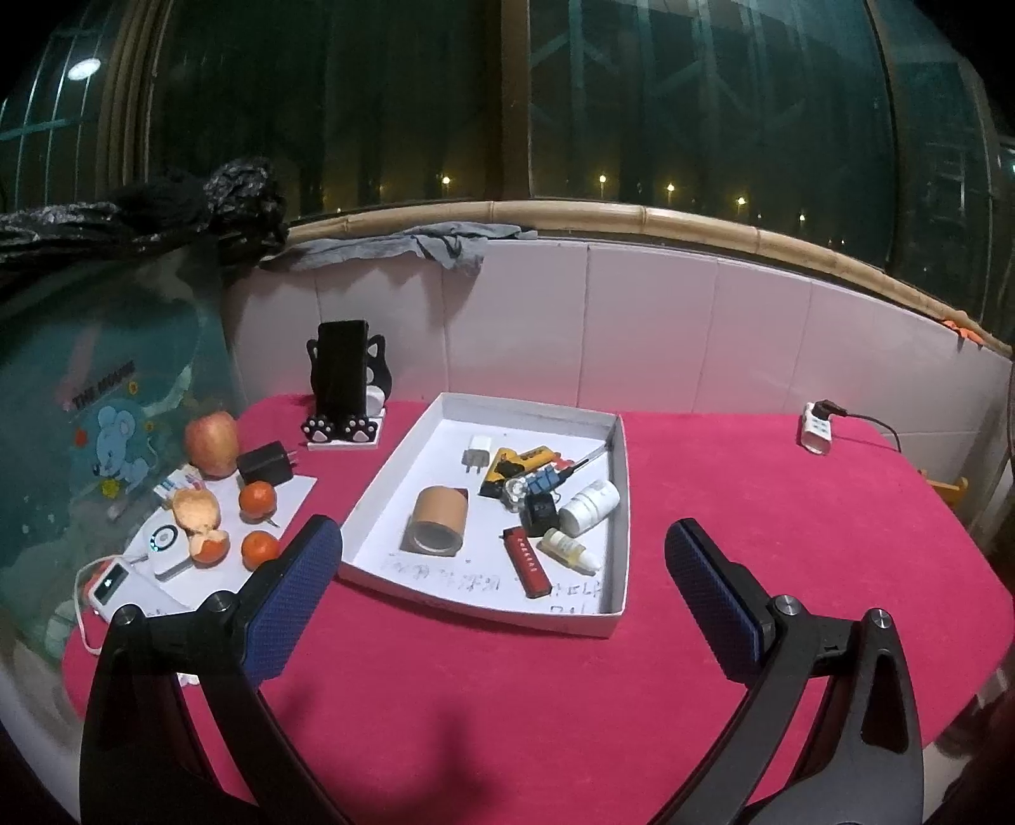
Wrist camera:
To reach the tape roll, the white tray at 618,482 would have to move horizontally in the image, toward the left.
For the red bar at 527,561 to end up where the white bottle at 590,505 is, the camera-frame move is 6.4 centimeters right, 4.4 centimeters up and 3.4 centimeters forward.
